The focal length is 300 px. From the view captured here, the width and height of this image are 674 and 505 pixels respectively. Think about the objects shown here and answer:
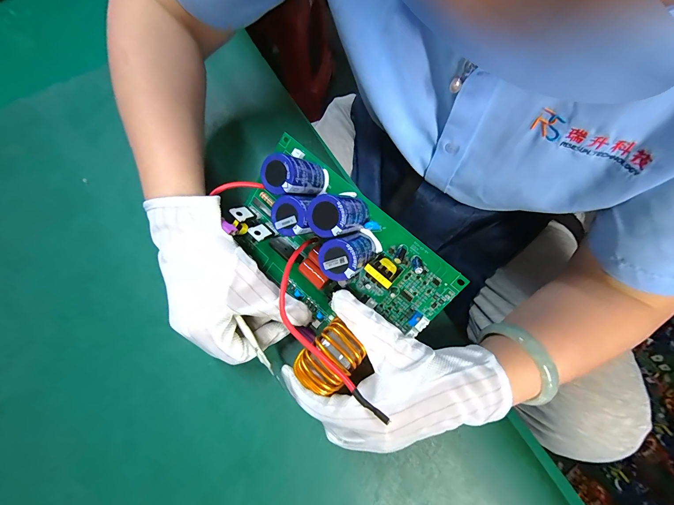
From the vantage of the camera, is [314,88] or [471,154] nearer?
[471,154]

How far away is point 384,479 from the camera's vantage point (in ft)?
0.834

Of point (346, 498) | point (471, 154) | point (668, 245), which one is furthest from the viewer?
point (471, 154)

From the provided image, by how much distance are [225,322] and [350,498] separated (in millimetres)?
184

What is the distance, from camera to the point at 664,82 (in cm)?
17.7

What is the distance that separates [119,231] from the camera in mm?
326

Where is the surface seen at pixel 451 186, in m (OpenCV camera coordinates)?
(0.126, -0.073, 0.331)

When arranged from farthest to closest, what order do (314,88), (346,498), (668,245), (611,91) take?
(314,88)
(346,498)
(668,245)
(611,91)

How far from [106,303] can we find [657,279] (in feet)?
1.590

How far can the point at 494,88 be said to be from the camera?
23.7 centimetres

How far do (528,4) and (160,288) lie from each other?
38.1 cm

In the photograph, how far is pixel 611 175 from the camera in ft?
0.750

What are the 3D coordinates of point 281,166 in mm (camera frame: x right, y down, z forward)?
(-39, -61, 213)

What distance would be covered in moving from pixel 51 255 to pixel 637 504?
1090mm

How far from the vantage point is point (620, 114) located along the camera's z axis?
0.196 metres

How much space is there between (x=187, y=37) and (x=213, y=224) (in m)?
0.162

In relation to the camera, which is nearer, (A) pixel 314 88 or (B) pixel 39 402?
(B) pixel 39 402

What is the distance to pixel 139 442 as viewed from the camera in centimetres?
26.4

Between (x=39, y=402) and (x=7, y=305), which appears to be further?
(x=7, y=305)

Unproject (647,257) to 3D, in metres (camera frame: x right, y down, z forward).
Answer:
(0.241, 0.004, 0.232)

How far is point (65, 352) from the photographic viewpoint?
278 millimetres

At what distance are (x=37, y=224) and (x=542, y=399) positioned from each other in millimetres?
511

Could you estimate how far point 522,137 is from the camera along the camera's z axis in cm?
25.1
